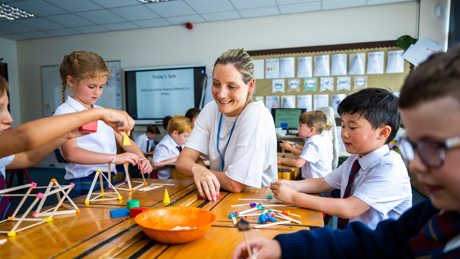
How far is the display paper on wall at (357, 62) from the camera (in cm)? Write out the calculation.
Endpoints: (356, 53), (356, 74)
True size ≈ 37.1 cm
Size in pixels = 74 − 53 = 21 px
Focal length ≈ 290 px
Distance from the camera = focal length × true size ÷ size in pixels = 290 × 37.1 ÷ 21 = 512.3 cm
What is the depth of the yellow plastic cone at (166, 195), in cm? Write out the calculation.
Endpoints: (165, 188), (169, 203)
True size ≈ 6.7 cm
Size in pixels = √((169 − 165)² + (203 − 188)²) = 16 px
Distance from the camera = focal length × true size ÷ size in pixels = 290 × 6.7 ÷ 16 = 121.4 cm
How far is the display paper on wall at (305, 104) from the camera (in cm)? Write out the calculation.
Endpoints: (306, 94), (306, 111)
True size ≈ 30.4 cm
Size in pixels = 111 − 94 = 17 px
Distance from the camera = focal length × true size ÷ size in pixels = 290 × 30.4 ÷ 17 = 518.6 cm
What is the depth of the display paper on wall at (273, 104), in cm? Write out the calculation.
Endpoints: (270, 95), (270, 111)
True size ≈ 29.6 cm
Size in pixels = 111 − 95 = 16 px
Distance from the camera = focal length × true size ÷ size in pixels = 290 × 29.6 ÷ 16 = 536.5 cm
